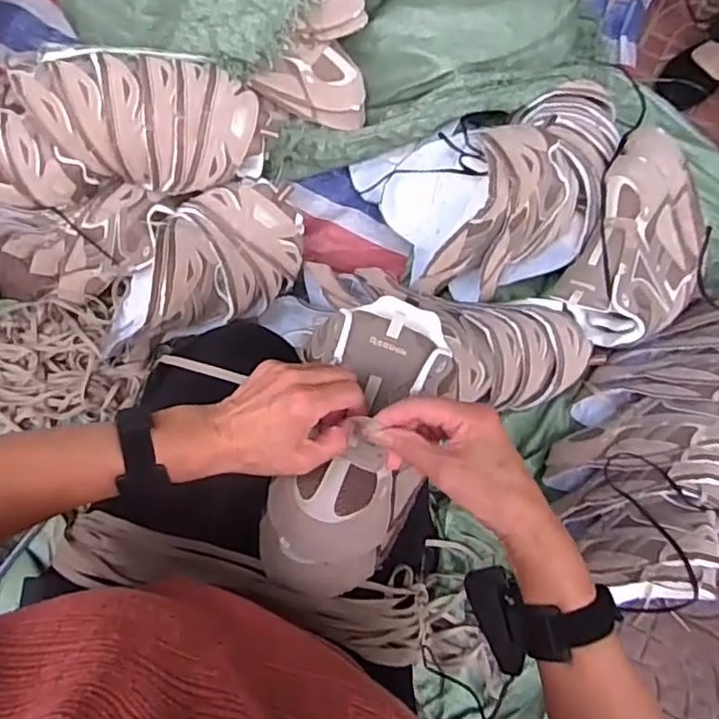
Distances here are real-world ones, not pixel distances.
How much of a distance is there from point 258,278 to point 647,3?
2.670 ft

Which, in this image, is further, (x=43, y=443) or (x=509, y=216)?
(x=509, y=216)

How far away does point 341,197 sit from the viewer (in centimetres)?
99.1

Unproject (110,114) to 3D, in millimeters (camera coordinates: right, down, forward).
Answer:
(-306, -301, 722)

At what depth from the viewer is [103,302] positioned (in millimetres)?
906

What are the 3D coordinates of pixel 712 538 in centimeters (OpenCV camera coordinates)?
(42.2, 21.5, 76.3)

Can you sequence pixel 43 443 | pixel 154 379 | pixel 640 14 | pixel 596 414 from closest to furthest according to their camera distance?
pixel 43 443, pixel 154 379, pixel 596 414, pixel 640 14

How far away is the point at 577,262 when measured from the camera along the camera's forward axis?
2.848 ft

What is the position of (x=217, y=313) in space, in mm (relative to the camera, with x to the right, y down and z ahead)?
(-190, -61, 795)

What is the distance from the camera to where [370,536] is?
0.499 m

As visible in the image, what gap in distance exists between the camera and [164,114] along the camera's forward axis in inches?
28.72

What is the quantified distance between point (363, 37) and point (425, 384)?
0.612m

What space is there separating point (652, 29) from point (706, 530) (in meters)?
0.842

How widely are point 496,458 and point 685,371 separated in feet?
1.795

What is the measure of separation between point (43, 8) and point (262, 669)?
3.922 feet

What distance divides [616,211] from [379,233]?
350 millimetres

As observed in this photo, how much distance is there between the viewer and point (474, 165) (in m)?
0.852

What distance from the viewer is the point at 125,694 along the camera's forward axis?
0.806 ft

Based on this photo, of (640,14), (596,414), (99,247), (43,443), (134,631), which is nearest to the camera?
(134,631)

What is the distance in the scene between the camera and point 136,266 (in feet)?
2.806

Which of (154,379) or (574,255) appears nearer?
(154,379)

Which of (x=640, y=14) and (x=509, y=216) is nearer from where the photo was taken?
(x=509, y=216)

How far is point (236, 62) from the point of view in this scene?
77.4 cm
